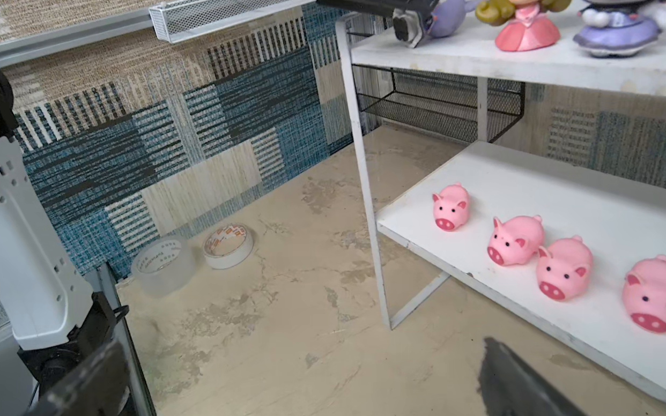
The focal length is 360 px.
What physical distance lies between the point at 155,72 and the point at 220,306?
0.422 metres

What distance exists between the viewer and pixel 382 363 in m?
0.457

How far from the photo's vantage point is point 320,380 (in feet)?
1.484

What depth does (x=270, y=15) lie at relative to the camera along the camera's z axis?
29.05 inches

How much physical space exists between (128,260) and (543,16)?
78.8 centimetres

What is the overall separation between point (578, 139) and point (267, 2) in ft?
2.031

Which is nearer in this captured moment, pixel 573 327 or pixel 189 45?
pixel 573 327

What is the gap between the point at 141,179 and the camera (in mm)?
696

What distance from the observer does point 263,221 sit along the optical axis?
724 millimetres

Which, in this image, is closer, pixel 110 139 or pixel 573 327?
pixel 573 327

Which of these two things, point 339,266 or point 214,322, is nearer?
point 214,322

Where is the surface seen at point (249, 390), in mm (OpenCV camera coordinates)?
(-103, 203, 459)

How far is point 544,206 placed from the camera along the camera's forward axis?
0.365 meters

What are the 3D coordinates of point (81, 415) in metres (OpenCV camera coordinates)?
(-0.054, 0.041, 0.078)

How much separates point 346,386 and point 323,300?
0.124m

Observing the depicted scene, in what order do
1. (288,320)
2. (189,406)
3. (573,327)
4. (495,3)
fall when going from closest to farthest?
(495,3) < (573,327) < (189,406) < (288,320)

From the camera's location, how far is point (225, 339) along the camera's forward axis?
52.0cm

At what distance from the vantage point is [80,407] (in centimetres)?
7.7

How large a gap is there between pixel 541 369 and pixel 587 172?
0.653ft

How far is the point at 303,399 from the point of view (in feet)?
1.441

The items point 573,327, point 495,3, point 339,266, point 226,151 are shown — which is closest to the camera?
point 495,3

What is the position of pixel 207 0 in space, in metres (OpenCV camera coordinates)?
(-0.229, -0.354, 0.606)

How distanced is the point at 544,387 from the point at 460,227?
291mm
